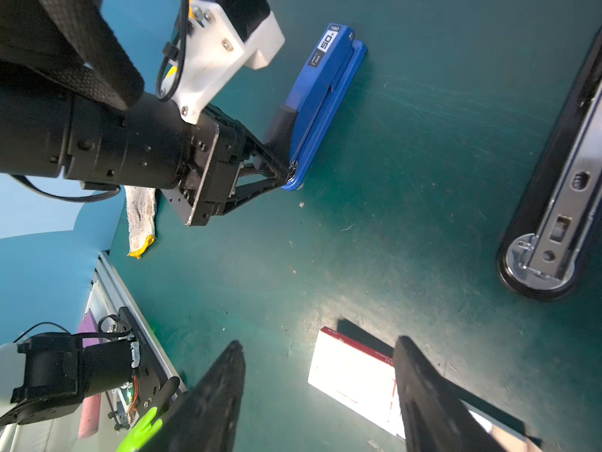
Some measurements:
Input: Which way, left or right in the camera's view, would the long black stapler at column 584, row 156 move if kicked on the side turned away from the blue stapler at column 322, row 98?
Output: Left
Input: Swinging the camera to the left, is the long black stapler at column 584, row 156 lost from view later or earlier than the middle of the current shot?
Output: Earlier
